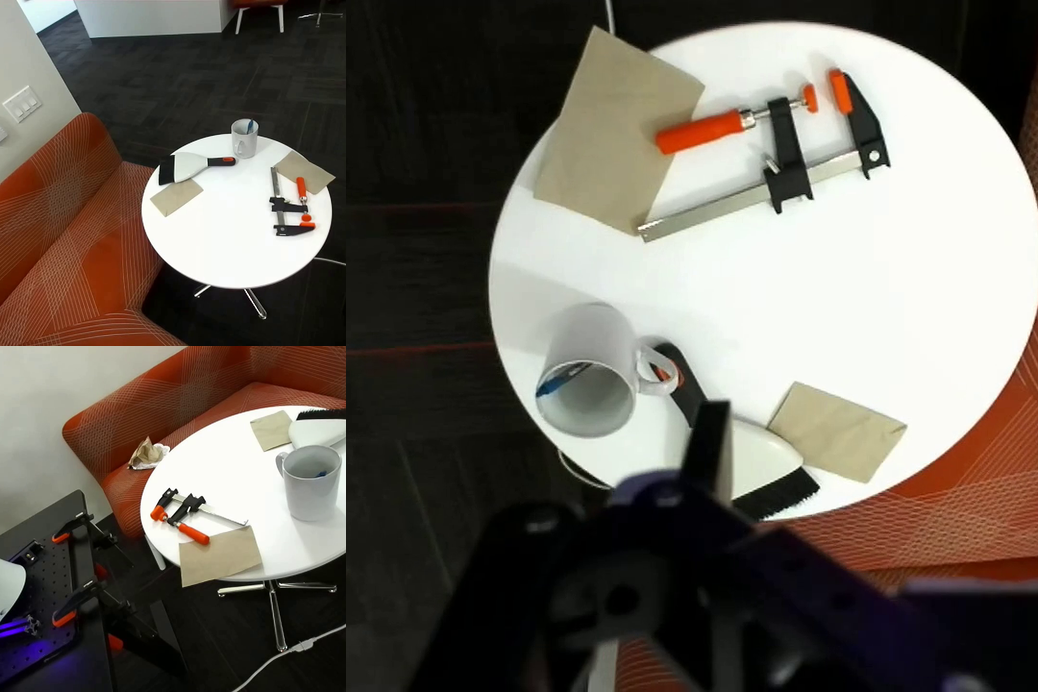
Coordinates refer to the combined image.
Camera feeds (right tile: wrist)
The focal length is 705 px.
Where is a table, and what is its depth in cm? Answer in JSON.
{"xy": [905, 307], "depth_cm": 79.9}
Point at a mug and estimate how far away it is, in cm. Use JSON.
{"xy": [591, 331], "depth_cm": 67.9}
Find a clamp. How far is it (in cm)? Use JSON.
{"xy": [791, 159], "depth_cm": 67.1}
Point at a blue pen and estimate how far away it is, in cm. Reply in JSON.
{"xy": [563, 378], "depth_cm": 66.2}
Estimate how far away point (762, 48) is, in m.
0.63
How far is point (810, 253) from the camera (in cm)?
74.3
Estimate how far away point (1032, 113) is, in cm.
106.3
